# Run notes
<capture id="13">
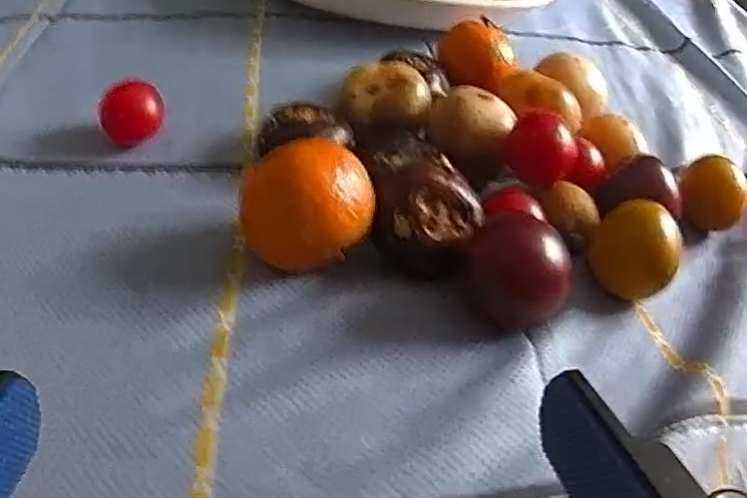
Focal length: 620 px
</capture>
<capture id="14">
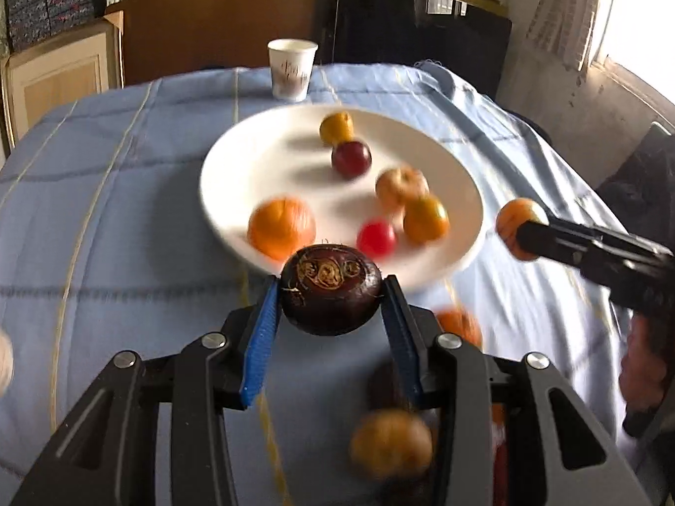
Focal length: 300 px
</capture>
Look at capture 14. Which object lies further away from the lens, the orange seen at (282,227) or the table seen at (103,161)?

the table

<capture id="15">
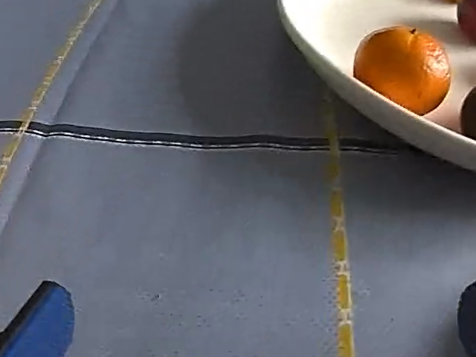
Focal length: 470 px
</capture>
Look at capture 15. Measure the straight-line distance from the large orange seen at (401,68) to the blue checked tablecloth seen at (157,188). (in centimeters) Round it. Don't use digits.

twelve centimetres

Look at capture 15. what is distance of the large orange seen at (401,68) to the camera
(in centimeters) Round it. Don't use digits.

twenty centimetres

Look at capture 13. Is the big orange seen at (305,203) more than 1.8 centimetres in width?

yes

